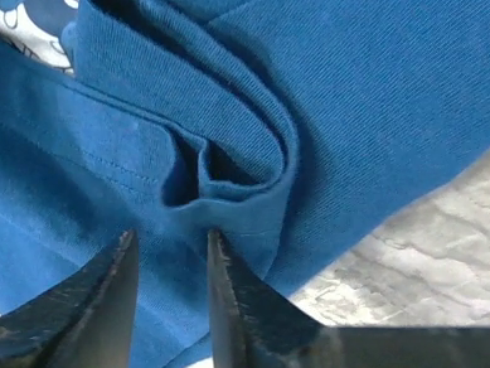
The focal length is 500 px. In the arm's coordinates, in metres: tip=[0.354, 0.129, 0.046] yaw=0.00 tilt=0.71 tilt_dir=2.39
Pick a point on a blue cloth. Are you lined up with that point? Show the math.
Blue cloth: at (300, 52)
Going straight down, the gripper lands at: (181, 235)
Offset right in the picture ≈ 0.031 m
Offset up in the picture ≈ 0.057 m
Picture right, in the arm's axes = (cos(yaw), sin(yaw)) = (cos(0.00), sin(0.00)) = (1.000, 0.000)
Picture up, in the arm's axes = (-sin(yaw), cos(yaw)) = (0.000, 1.000)
Move = offset right × picture right + offset up × picture up = 0.031 × (1.000, 0.000) + 0.057 × (0.000, 1.000) = (0.031, 0.057) m
New position = tip + move = (0.354, 0.129) + (0.031, 0.057) = (0.385, 0.186) m
Length of the move = √(0.031² + 0.057²) = 0.065 m
Lined up (within 0.02 m)? 0.065 ≥ 0.02, so no
